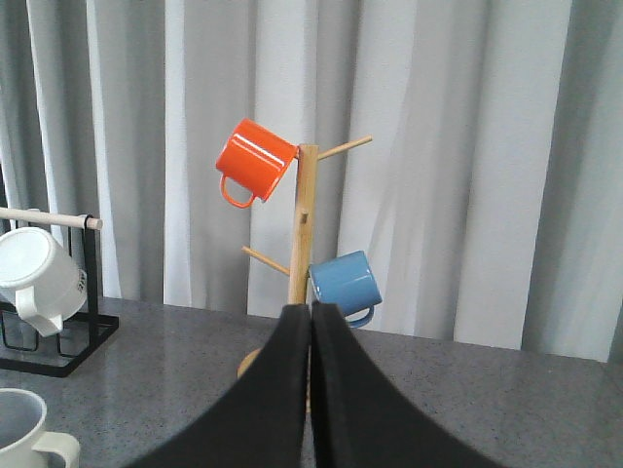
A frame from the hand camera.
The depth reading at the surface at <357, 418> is 6.8 centimetres.
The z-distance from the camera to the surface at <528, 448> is 50.6 centimetres.
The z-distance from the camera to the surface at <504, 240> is 64.9 centimetres.
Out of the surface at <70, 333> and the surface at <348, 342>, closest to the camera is the surface at <348, 342>.
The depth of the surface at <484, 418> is 54.8 centimetres.
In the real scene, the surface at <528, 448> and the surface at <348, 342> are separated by 51.6 centimetres, point to point.
